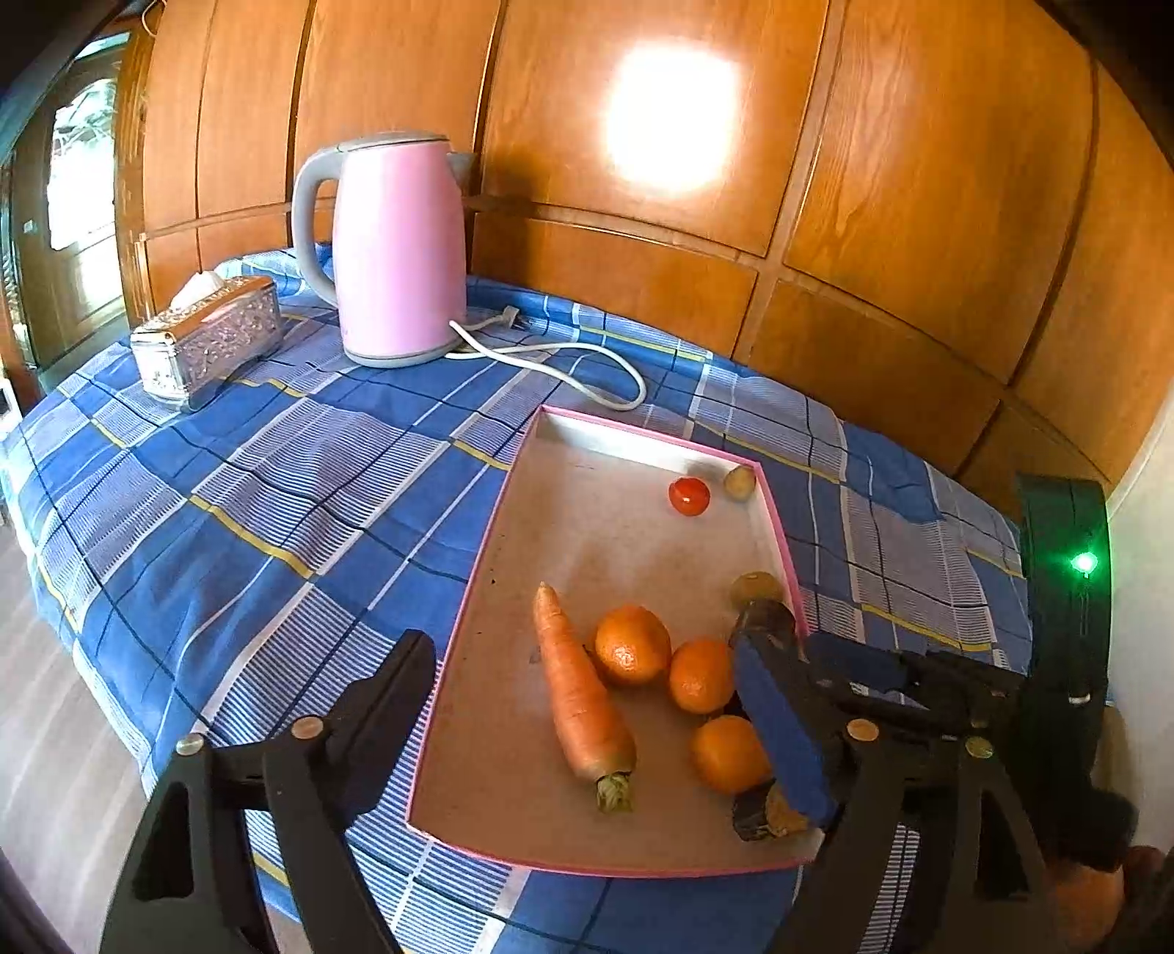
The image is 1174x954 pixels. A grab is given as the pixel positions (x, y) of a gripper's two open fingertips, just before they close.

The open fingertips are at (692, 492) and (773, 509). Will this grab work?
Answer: No

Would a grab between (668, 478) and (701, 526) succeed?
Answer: Yes

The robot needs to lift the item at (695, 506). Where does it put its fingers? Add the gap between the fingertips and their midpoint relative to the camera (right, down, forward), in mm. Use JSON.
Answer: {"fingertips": [[646, 486], [726, 516]], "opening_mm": 63, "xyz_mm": [77, -8, 326]}

